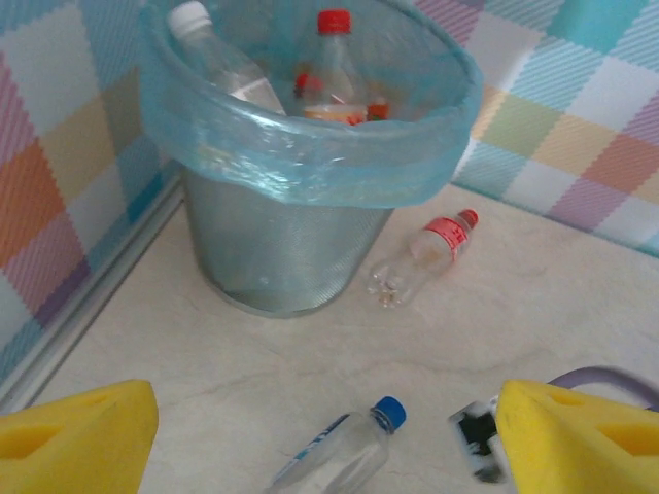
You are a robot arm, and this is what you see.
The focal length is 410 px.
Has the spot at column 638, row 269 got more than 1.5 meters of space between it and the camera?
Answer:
no
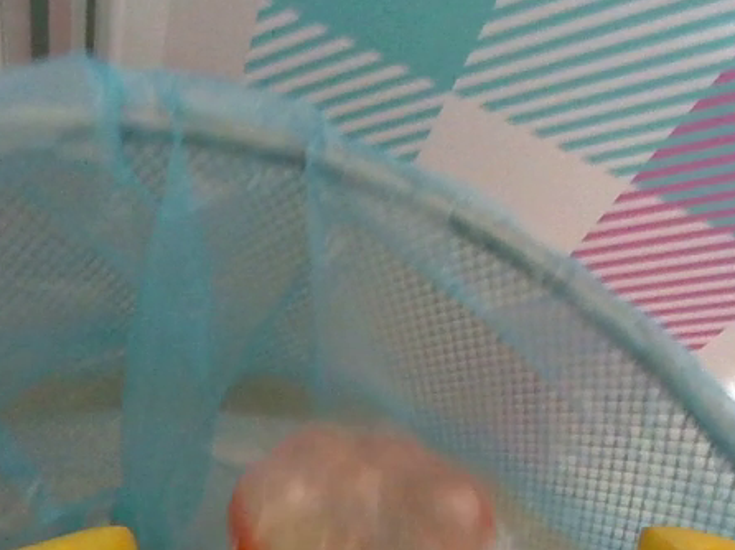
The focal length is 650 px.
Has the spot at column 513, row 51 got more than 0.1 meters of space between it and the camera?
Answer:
yes
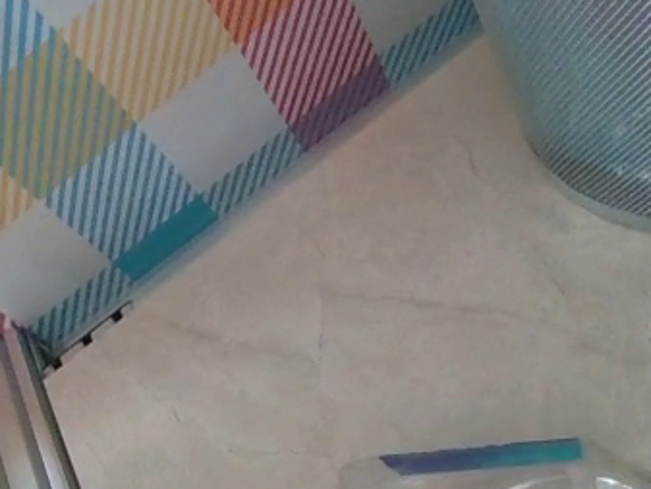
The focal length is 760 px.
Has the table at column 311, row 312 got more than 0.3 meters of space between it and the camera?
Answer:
yes
